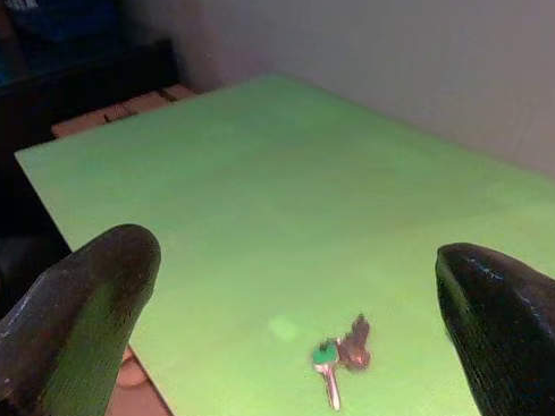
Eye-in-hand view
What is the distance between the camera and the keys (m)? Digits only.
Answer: 0.321
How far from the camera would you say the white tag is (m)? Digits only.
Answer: Can't see any white tag
